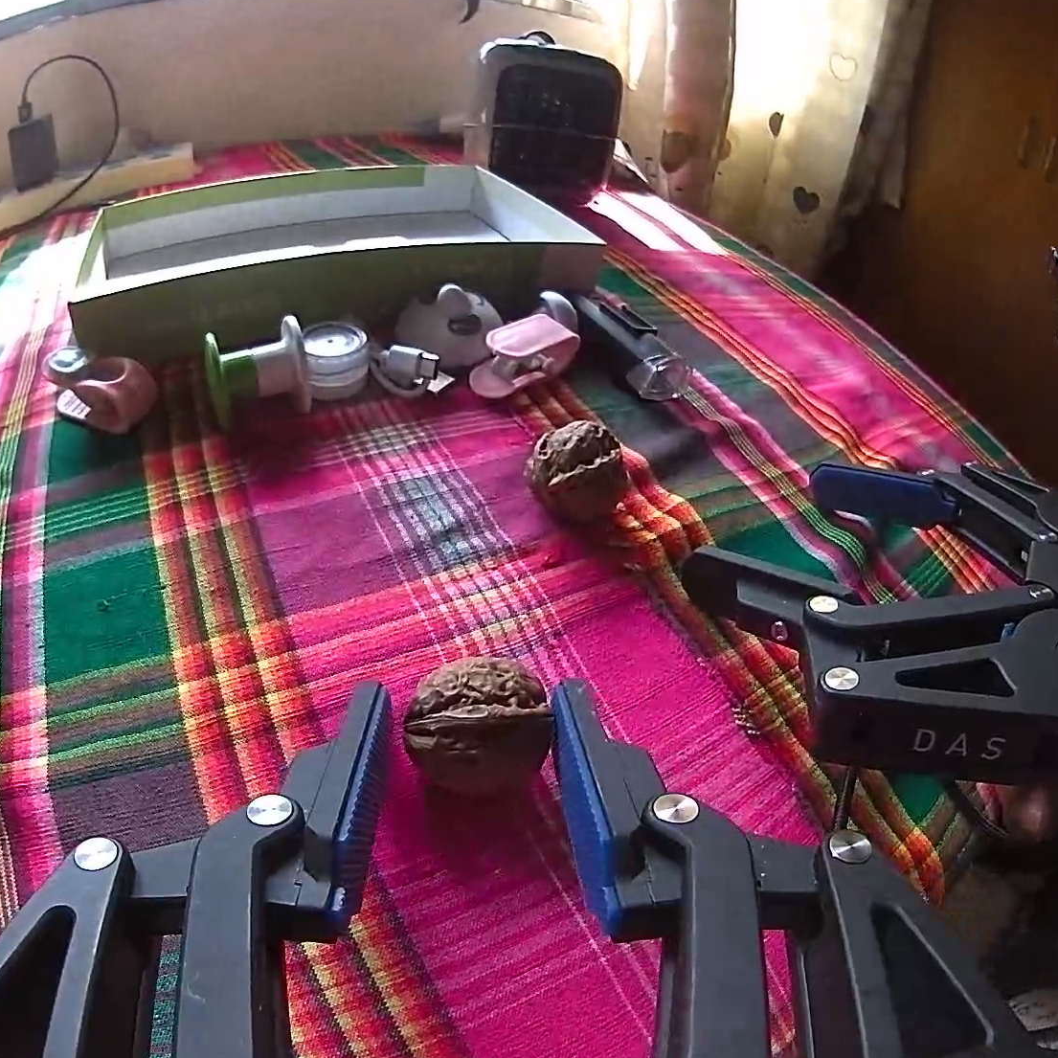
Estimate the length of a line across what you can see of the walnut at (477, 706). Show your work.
Real size ~ 2.7 cm
Edges: (477, 657), (477, 794)
Apparent size = 794 - 657 = 137 px
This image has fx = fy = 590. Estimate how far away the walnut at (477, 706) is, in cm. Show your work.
Distance = focal length * real size / apparent size = 590 * 2.7 / 137 = 11.6 cm
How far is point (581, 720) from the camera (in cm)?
10.0
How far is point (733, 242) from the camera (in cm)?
44.0
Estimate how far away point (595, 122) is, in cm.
34.8
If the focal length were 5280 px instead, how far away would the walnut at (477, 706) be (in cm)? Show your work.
Distance = focal length * real size / apparent size = 5280 * 2.7 / 137 = 104.1 cm
